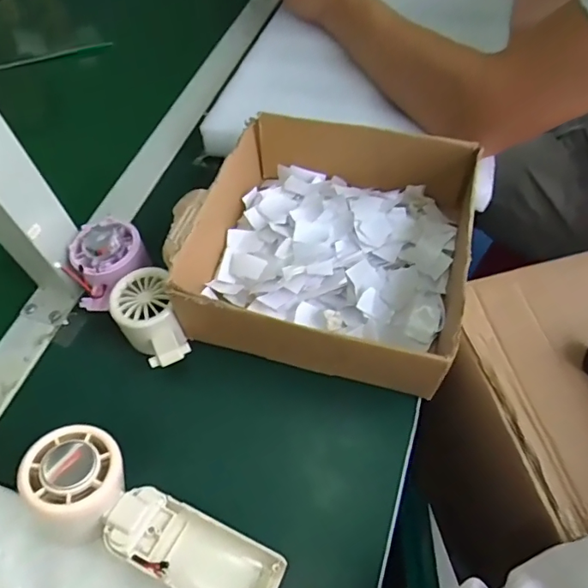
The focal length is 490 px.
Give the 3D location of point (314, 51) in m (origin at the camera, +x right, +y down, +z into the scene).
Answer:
(0.022, -0.262, 0.525)

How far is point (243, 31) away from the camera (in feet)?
2.05

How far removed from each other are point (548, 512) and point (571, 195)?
1.554 ft

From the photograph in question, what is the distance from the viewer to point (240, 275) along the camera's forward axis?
40.9cm

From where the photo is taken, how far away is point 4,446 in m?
0.37

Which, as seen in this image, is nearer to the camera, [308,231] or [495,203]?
[308,231]

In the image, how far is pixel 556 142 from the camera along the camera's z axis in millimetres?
682

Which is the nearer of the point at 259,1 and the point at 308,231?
the point at 308,231

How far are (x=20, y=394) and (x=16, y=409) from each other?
0.037ft

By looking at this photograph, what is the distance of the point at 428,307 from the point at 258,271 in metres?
0.14

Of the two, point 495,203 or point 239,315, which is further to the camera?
point 495,203

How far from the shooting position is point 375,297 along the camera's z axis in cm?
38.4

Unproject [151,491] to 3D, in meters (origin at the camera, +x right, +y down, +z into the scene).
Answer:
(-0.091, 0.126, 0.311)

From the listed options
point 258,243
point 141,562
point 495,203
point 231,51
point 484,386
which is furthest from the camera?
point 495,203

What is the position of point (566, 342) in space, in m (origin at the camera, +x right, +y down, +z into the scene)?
(0.214, 0.038, 0.383)

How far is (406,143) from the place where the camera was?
0.41 meters

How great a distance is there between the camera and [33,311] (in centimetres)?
42.0

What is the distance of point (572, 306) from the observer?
0.53 metres

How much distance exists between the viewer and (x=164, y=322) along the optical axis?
368 mm

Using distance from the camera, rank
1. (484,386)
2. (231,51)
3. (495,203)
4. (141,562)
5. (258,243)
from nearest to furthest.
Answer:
(141,562), (484,386), (258,243), (231,51), (495,203)

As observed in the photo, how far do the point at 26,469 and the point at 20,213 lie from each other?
0.579 ft

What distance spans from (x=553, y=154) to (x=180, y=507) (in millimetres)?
652

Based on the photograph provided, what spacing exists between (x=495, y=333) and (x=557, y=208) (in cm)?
37.4
